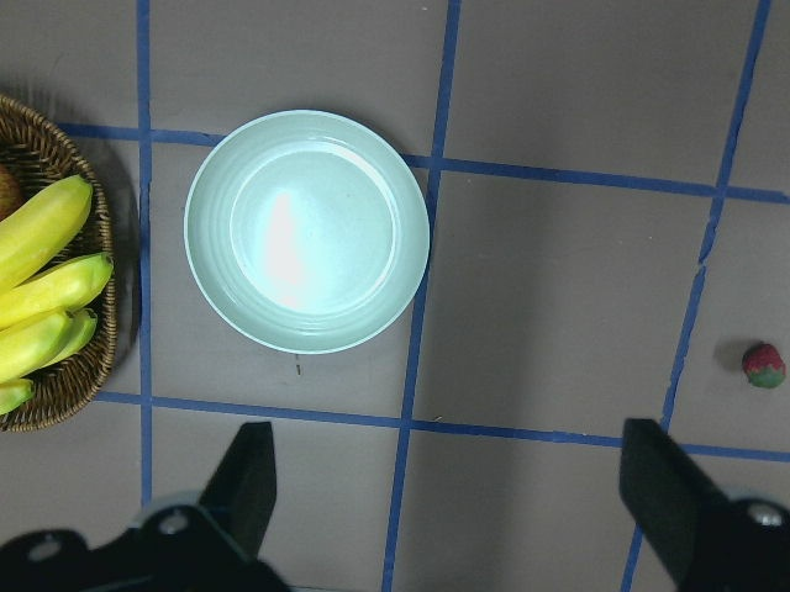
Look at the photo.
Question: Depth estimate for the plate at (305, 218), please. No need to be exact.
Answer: Somewhere near 47 cm.

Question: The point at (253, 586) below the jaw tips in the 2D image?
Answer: Yes.

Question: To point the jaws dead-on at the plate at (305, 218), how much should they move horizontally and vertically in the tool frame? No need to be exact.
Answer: Approximately 10 cm left and 3 cm up.

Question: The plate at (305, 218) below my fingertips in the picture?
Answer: No.

